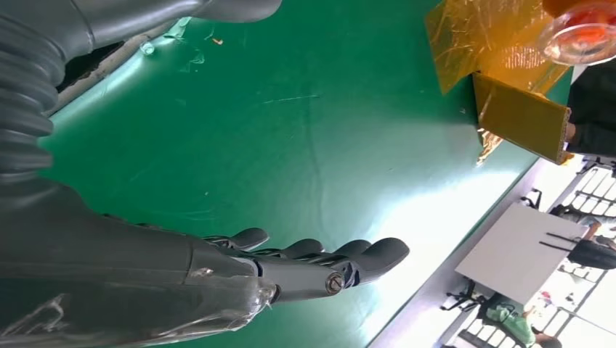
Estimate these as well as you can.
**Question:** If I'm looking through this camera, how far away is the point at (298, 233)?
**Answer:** The point at (298, 233) sits about 33.4 cm away.

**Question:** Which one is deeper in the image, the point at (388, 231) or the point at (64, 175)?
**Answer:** The point at (388, 231) is the more distant one.

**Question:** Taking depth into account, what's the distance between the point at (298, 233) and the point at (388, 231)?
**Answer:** Straight line: 17.2 cm.

